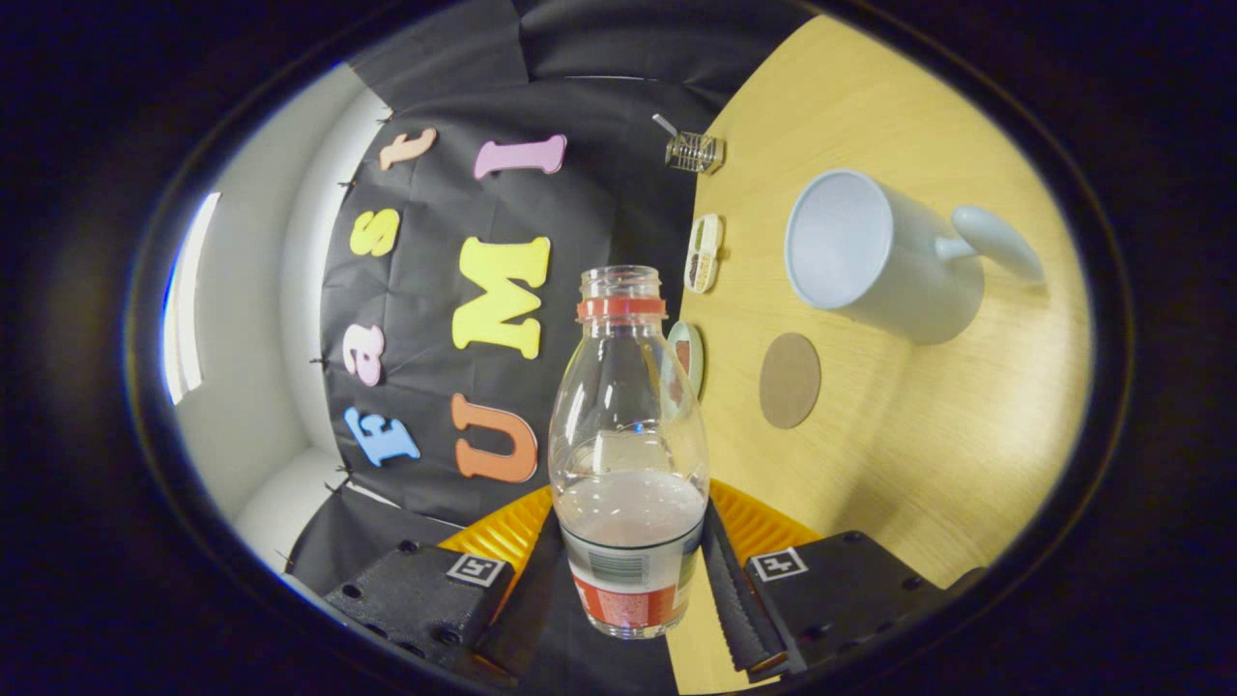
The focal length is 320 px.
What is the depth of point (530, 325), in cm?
80.1
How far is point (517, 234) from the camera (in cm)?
75.2
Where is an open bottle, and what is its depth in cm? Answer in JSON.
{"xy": [629, 454], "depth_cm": 9.7}
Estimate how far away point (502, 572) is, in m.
0.062
